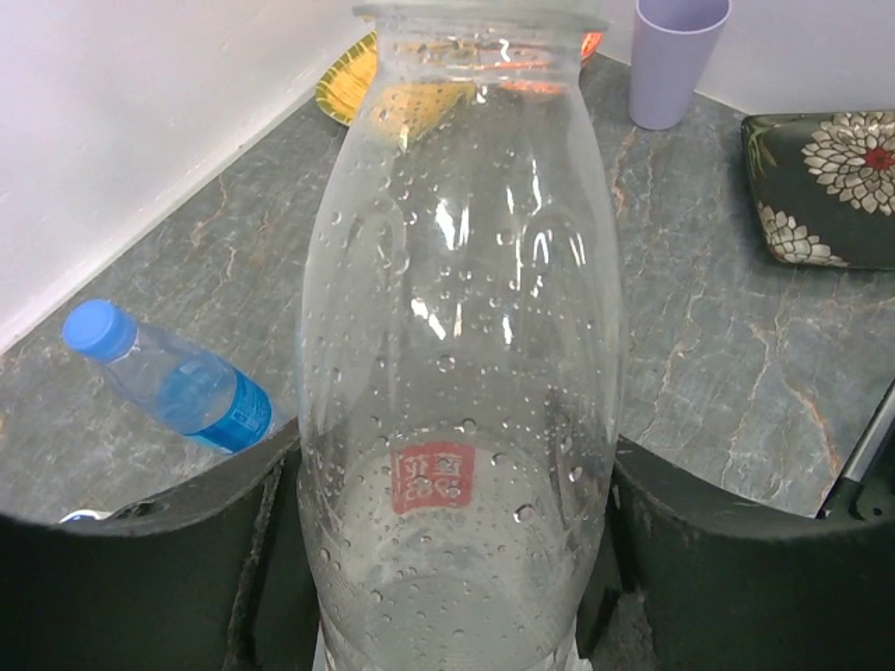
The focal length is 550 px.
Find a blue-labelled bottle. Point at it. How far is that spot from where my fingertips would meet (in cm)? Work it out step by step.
Where the fingertips would meet: at (449, 406), depth ≈ 14.9 cm
Blue-labelled bottle: at (193, 392), depth ≈ 37.0 cm
Forward = object depth - fingertip depth = 37.0 - 14.9 = 22.1 cm
Right of the fingertips ≈ -17.6 cm
Down from the fingertips ≈ 1.9 cm
Distance = √(forward² + right² + down²) = √(22.1² + (-17.6)² + 1.9²) = 28.3 cm
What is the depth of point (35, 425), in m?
0.533
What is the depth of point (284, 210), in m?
0.622
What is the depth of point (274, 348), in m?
0.542
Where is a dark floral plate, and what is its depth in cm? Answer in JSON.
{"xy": [821, 168], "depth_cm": 55.3}
